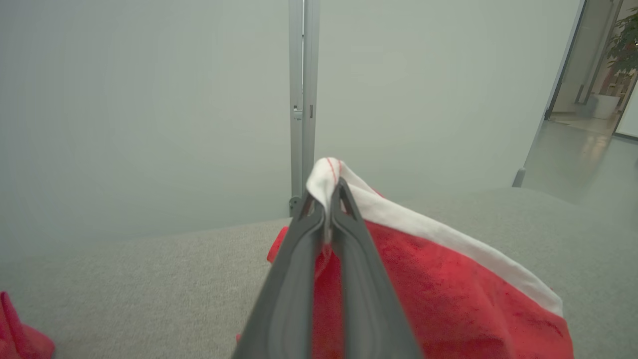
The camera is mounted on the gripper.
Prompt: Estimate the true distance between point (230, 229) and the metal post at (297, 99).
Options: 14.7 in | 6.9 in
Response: 14.7 in

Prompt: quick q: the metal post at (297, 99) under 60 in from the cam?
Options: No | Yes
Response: Yes

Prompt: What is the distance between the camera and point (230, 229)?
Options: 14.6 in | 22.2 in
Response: 14.6 in

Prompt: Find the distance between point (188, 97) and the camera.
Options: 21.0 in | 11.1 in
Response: 21.0 in

